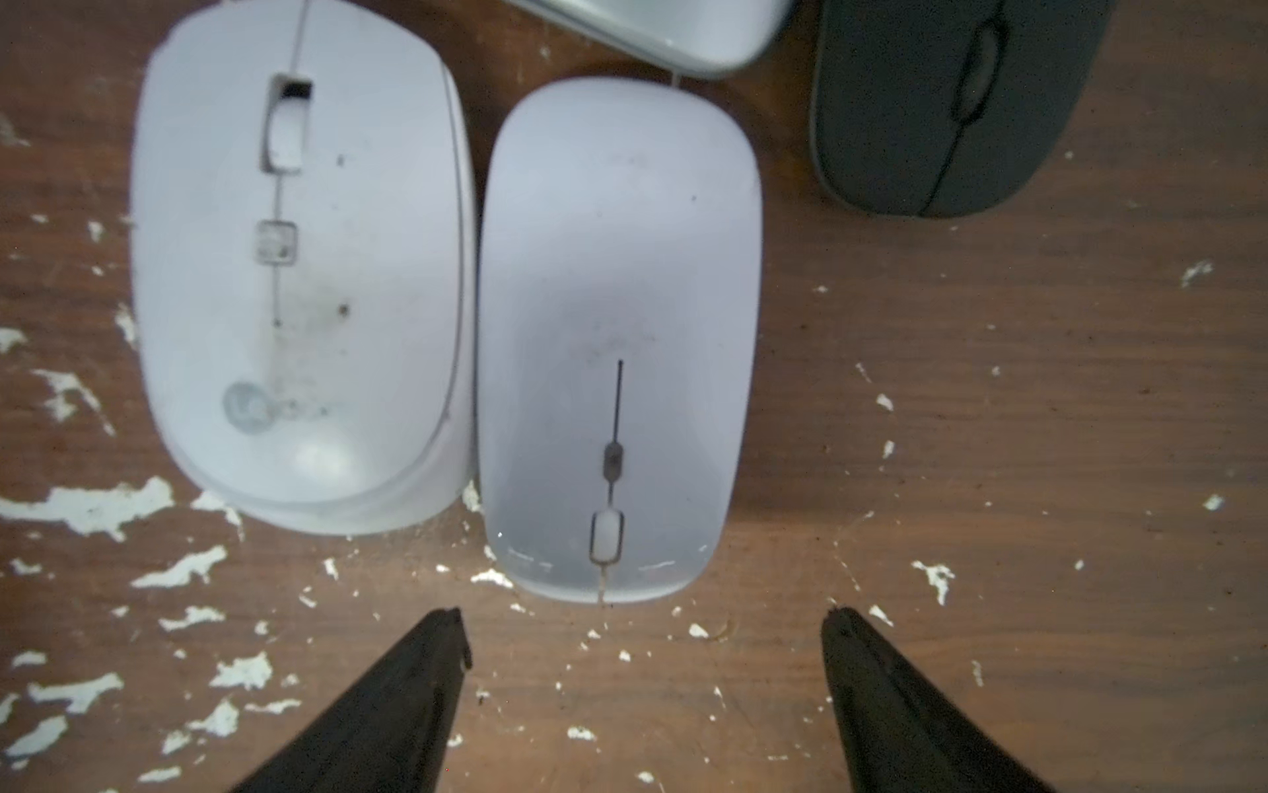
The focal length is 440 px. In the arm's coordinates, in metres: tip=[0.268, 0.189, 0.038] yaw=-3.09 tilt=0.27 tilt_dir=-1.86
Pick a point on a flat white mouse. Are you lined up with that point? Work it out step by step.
Flat white mouse: at (617, 330)
Where the gripper would land: (635, 618)
Gap right in the picture ~ -0.004 m
Gap up in the picture ~ 0.061 m
Picture right, in the arm's axes = (cos(yaw), sin(yaw)) = (cos(-3.09), sin(-3.09)) = (-0.999, -0.052)
Picture up, in the arm's axes = (-sin(yaw), cos(yaw)) = (0.052, -0.999)
Move = gap right * picture right + gap up * picture up = -0.004 * (-0.999, -0.052) + 0.061 * (0.052, -0.999) = (0.007, -0.061) m
Goal = tip + move = (0.268, 0.189) + (0.007, -0.061) = (0.275, 0.128) m
Distance to move = sqrt(0.007**2 + (-0.061)**2) = 0.061 m
Lined up (within 0.02 m)? 0.061 >= 0.02, so no
